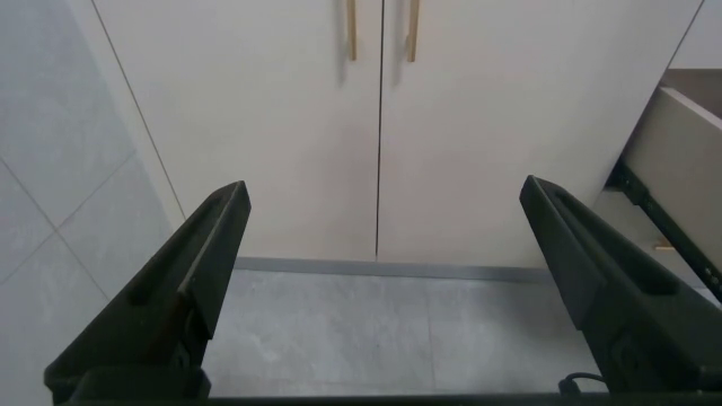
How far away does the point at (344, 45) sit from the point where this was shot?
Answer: Roughly 547 millimeters
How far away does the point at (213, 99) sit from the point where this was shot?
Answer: Roughly 613 millimeters
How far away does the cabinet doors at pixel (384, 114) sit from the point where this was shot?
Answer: Roughly 621 millimeters
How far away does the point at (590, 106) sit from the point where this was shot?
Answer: Roughly 592 millimeters
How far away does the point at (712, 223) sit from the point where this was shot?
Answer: Roughly 481 millimeters
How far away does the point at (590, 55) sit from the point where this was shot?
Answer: Roughly 539 millimeters
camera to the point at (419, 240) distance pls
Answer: Roughly 829 millimeters
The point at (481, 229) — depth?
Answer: Roughly 796 millimeters
